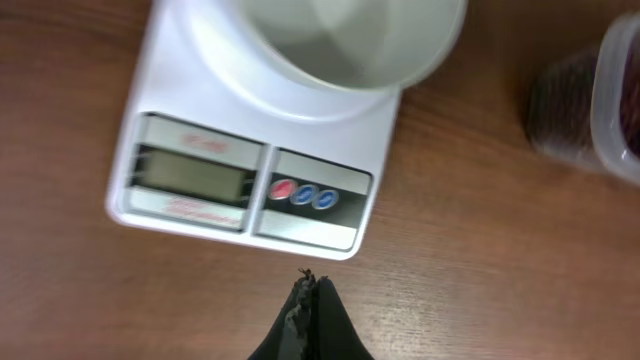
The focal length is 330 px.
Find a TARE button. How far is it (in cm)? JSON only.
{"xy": [325, 200], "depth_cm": 20.9}
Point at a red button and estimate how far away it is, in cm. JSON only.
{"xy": [283, 188], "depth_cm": 20.0}
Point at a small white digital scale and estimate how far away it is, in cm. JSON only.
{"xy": [252, 153], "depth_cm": 19.1}
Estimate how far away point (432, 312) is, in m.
0.264
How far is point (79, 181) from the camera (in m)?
0.180
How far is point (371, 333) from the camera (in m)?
0.246
